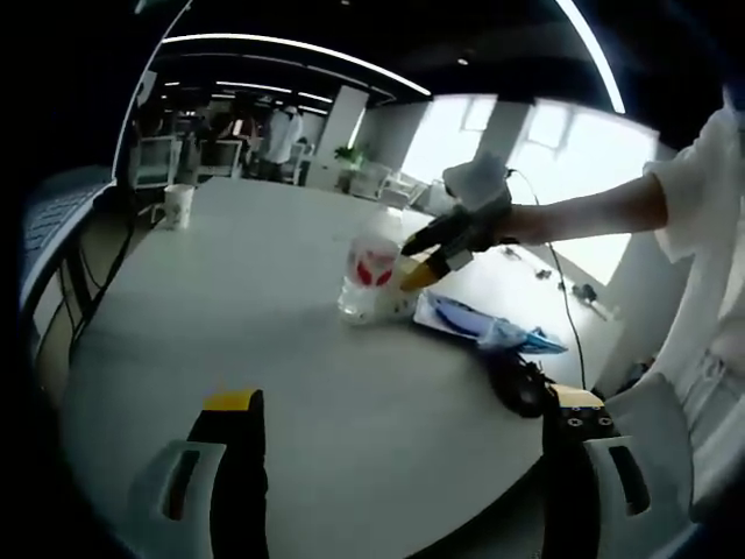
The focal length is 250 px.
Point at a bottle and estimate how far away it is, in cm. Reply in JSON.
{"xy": [376, 247], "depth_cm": 27.4}
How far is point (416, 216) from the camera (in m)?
1.256
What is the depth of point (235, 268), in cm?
32.6
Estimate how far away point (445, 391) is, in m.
0.273
